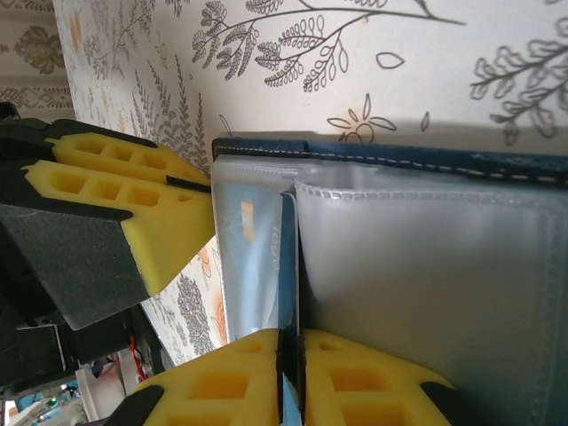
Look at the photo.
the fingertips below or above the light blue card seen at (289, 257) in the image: below
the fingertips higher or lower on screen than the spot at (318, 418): higher
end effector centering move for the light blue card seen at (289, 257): left 0.0 in, then up 1.0 in
